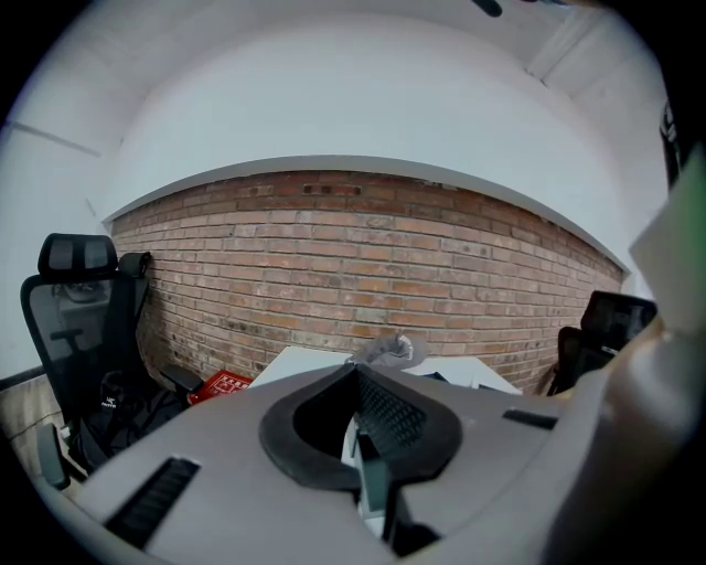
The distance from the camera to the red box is 61.3 cm.
